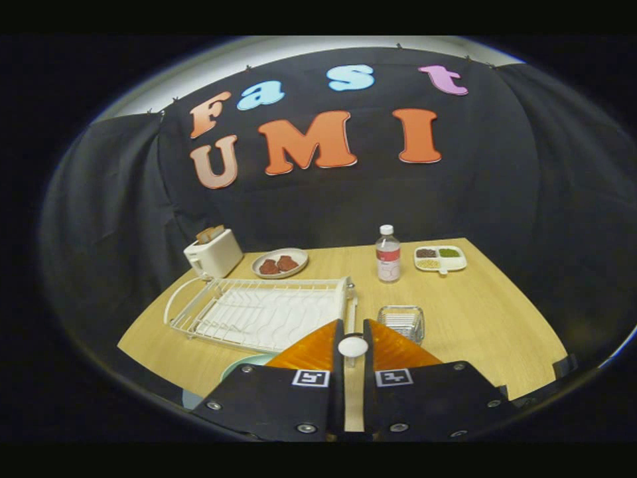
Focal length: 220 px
camera-to-pixel 312,91 minus camera-to-pixel 235,342? Answer: 7 in
camera-to-pixel 261,193 minus camera-to-pixel 371,181? Answer: 5 in
camera-to-pixel 201,281 minus camera-to-pixel 350,315? Answer: 12 in
Is distance camera to pixel 292,186 smaller than 80 in? True or false? Answer: True
